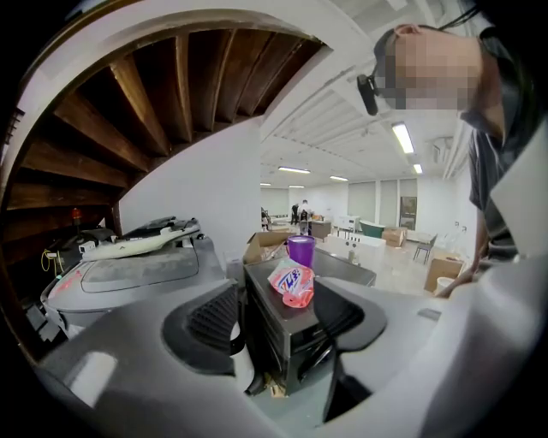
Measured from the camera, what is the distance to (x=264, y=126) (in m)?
1.634

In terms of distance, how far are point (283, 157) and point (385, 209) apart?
482.2cm

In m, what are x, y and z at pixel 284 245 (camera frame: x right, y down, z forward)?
(0.092, 0.309, 1.439)

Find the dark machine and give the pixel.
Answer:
(282,342)

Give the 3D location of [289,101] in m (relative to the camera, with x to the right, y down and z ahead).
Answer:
(0.145, -1.286, 1.128)

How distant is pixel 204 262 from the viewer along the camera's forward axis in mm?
383

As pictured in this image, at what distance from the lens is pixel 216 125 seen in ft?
4.074

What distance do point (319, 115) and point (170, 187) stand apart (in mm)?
2289

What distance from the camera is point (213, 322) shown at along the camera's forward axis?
0.075 meters

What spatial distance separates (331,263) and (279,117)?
5.815 ft

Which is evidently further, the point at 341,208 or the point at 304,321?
the point at 341,208

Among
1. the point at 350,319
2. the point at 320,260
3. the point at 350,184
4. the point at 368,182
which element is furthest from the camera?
the point at 350,184

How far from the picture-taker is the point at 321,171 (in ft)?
15.718

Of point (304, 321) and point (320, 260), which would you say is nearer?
point (304, 321)

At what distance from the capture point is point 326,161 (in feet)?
12.010

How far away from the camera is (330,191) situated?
635.9 cm

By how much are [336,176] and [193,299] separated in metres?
6.055

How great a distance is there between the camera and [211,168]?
1.339m
